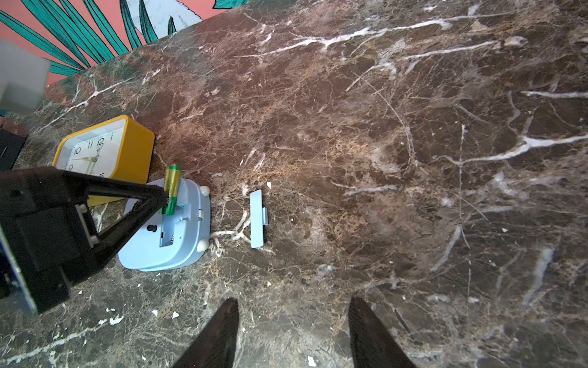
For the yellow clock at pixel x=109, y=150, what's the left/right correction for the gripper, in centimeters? Should be 27 cm to the left.
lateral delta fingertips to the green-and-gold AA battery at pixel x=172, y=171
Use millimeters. About 119 mm to the left.
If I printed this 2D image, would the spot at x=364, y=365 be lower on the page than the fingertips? Yes.
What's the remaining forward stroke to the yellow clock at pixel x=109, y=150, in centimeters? That'd be 23 cm.
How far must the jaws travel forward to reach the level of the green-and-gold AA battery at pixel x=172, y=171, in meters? 0.13 m ahead.
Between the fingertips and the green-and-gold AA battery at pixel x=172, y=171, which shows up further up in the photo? In the photo, the green-and-gold AA battery at pixel x=172, y=171 appears further up.
